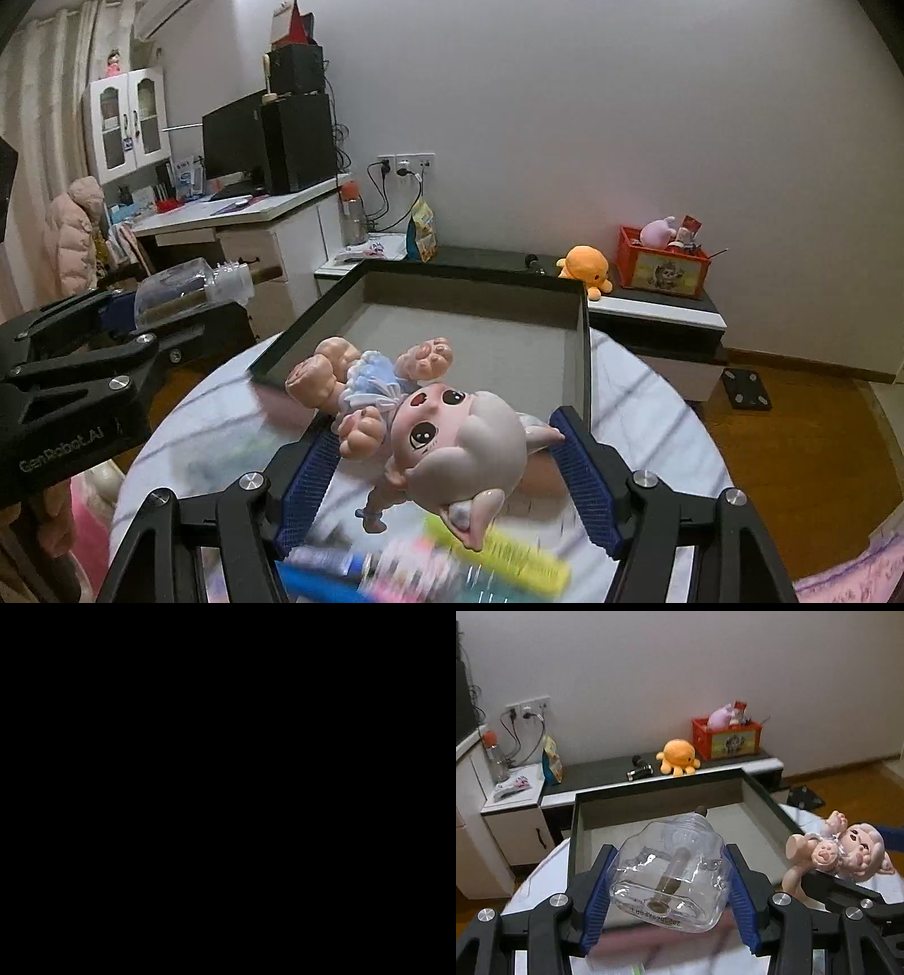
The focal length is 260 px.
Depth to the spot at [504, 754], please. Report lengths in mm. Digits only. Answer: 1114
Is the spot at [836, 624] at a shallower depth than the spot at [523, 946]? True or false? Answer: False
Range to the spot at [546, 759] in mm? Digits only. Answer: 1044
Distance of the spot at [620, 826] from the lens in mm? Digits only. Answer: 389
In this image, which is closer: the spot at [815, 928] or the spot at [482, 786]? Answer: spot at [815, 928]
Distance from the spot at [504, 754] to the spot at [620, 826] in mm? Digits only. Answer: 1132
